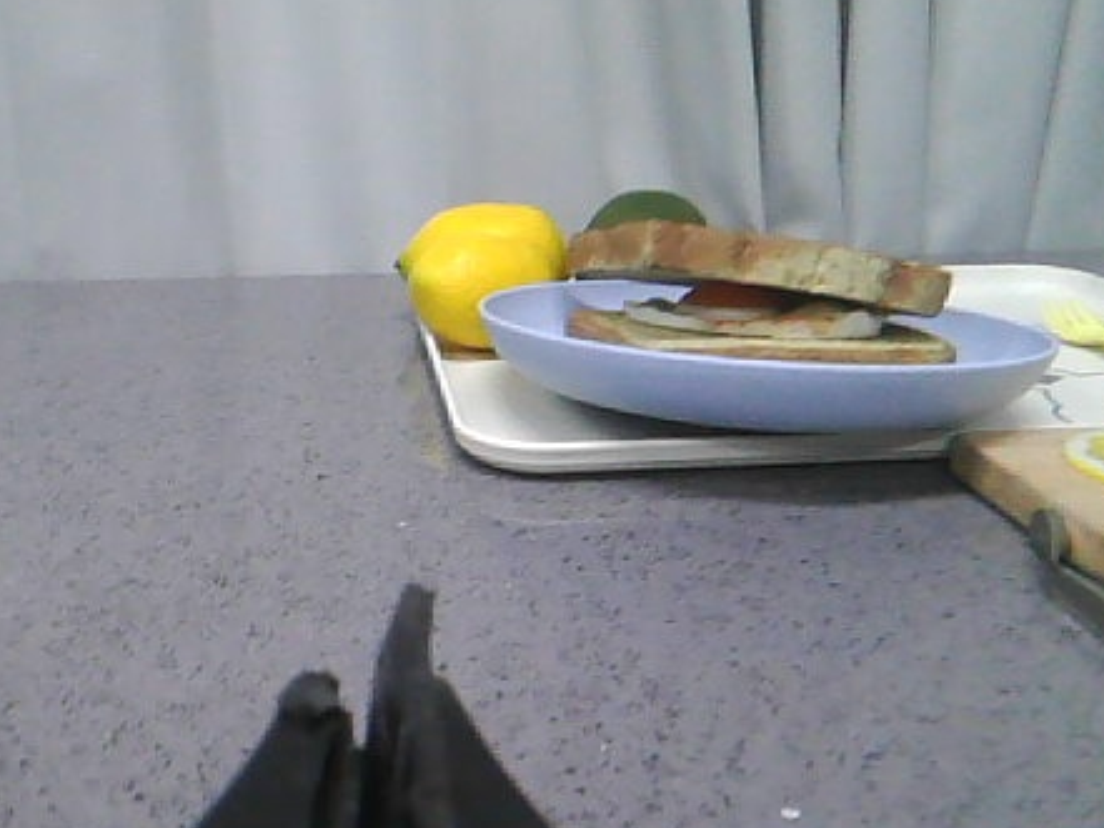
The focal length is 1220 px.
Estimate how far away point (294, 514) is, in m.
0.432
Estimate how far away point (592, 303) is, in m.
0.585
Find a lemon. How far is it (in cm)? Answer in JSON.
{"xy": [479, 266], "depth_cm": 57.7}
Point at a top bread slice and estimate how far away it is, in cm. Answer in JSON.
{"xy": [757, 261], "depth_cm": 47.2}
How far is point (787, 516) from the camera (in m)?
0.424
